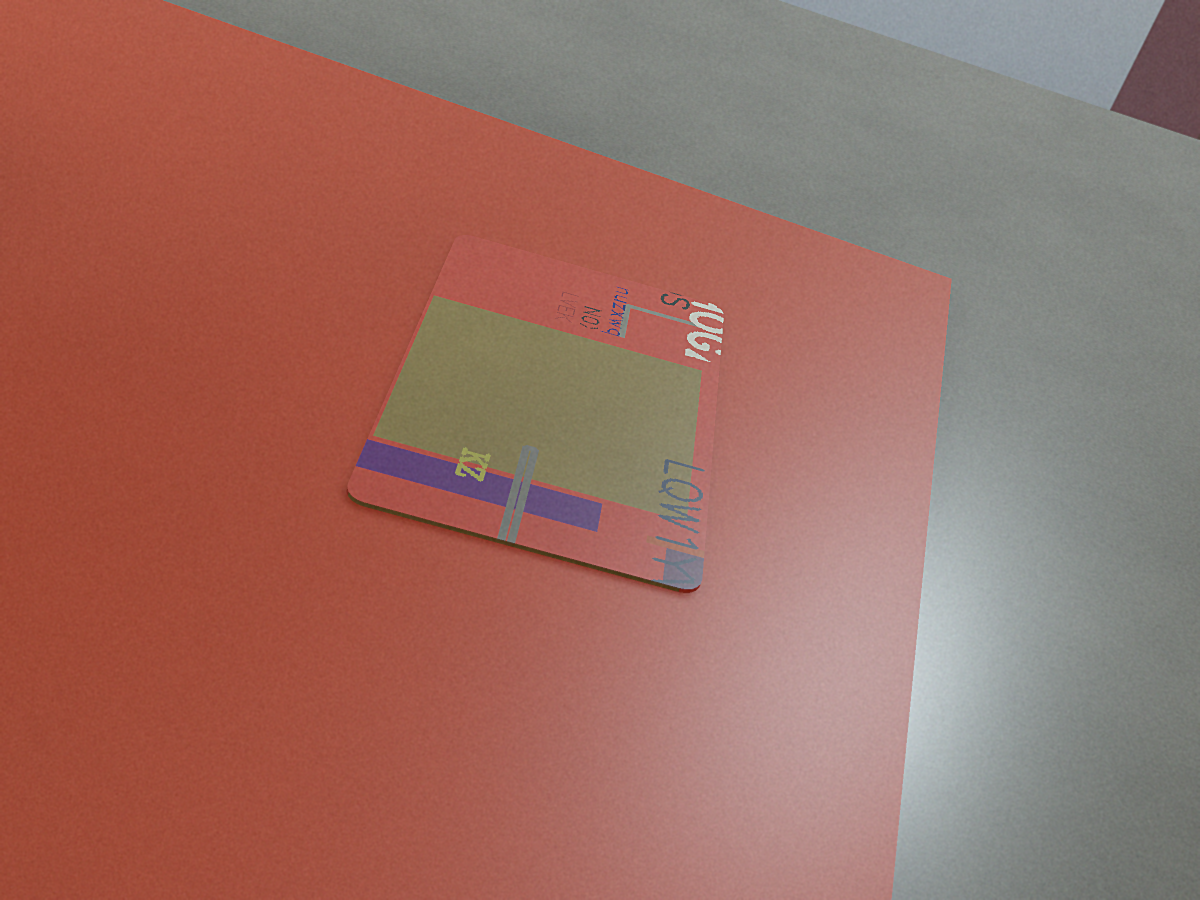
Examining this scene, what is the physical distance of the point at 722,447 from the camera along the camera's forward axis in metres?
0.24

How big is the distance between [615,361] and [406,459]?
0.05m

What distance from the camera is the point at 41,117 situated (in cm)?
26.8

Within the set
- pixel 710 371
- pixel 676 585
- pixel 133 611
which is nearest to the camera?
pixel 133 611

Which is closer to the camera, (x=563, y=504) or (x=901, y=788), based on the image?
(x=901, y=788)

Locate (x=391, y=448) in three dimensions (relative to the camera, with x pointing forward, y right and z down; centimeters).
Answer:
(21.3, -3.2, 0.0)

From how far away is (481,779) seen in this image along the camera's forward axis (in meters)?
0.17

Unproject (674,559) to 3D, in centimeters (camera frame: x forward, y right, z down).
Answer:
(20.9, 1.1, 1.6)

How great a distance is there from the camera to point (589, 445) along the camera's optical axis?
22.7 cm

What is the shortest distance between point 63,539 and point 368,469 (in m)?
0.04

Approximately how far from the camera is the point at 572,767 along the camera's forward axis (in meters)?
0.17

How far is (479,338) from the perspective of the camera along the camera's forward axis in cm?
24.4

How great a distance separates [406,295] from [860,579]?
95 mm

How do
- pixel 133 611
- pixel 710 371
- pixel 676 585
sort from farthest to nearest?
pixel 710 371 > pixel 676 585 > pixel 133 611

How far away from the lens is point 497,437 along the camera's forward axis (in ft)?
0.73

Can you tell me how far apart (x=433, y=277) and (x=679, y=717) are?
107 millimetres

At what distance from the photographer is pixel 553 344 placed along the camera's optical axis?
248mm

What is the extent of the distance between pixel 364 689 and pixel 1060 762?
100 mm

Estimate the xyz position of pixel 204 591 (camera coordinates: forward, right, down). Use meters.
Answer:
(0.181, -0.051, 0.018)

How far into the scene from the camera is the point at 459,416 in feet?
0.73

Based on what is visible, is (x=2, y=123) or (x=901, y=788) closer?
(x=901, y=788)

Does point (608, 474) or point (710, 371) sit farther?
point (710, 371)
